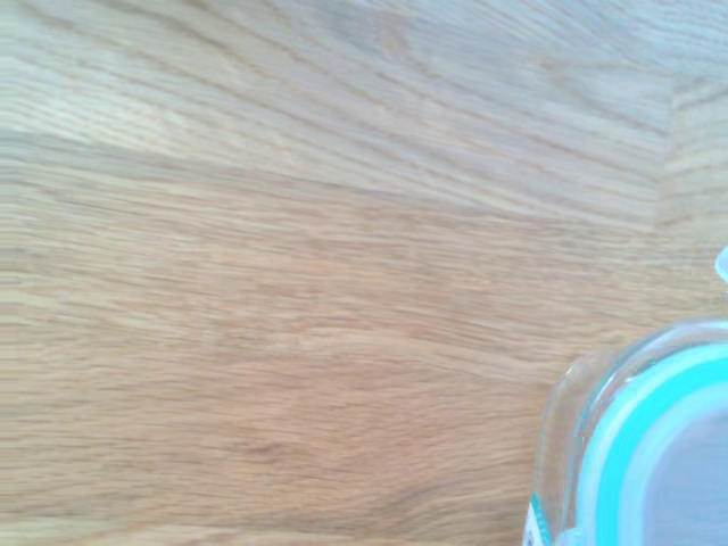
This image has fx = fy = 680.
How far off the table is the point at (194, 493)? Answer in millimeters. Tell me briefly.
It's 0 mm up.
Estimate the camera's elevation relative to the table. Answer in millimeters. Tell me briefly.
The camera is at 195 mm.
